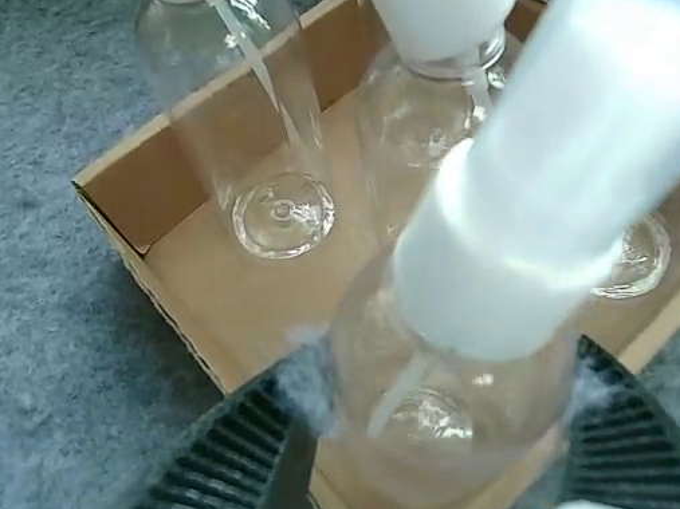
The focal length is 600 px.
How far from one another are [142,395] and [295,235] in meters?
0.072

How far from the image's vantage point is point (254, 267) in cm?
21.3

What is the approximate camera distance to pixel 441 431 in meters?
0.103

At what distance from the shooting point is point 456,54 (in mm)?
112

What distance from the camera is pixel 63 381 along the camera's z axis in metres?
0.203

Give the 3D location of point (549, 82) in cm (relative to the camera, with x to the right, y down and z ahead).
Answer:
(2.3, -1.9, 6.6)

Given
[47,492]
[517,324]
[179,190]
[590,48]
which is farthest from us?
[179,190]

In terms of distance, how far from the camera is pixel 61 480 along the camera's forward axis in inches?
7.35

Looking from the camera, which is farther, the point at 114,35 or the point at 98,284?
the point at 114,35

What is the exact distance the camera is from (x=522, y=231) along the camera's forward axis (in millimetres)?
74

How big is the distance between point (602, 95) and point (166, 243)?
184mm

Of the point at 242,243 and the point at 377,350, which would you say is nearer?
the point at 377,350

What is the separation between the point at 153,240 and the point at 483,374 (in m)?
0.157

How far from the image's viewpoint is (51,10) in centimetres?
30.3

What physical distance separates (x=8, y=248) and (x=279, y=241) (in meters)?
0.107

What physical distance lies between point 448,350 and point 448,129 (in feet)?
0.178

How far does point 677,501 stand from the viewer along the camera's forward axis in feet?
0.263

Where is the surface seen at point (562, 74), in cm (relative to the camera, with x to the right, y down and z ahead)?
(2.4, -1.9, 6.4)

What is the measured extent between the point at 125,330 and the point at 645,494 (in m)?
0.172

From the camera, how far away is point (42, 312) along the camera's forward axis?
0.218m

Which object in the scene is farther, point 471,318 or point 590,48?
point 471,318

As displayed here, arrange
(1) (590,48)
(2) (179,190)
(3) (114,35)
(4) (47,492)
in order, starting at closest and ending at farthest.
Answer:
1. (1) (590,48)
2. (4) (47,492)
3. (2) (179,190)
4. (3) (114,35)

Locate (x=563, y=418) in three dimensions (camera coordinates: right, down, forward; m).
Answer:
(0.038, 0.028, 0.101)
